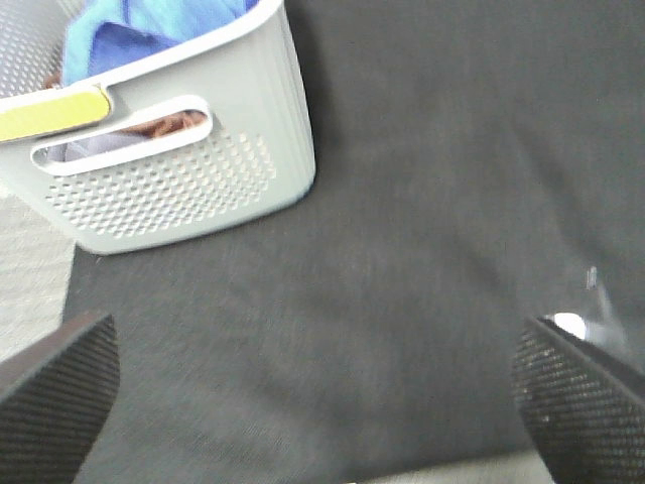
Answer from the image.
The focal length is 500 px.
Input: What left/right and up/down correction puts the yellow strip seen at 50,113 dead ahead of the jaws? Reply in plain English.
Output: The offset is 157 mm to the left and 26 mm up.
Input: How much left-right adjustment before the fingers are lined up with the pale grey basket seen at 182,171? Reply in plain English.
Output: Just about 101 mm to the left.
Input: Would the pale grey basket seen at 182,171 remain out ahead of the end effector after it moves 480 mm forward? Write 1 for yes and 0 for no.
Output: 0
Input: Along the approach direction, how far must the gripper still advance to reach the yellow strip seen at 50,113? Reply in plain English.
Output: Something like 202 mm.
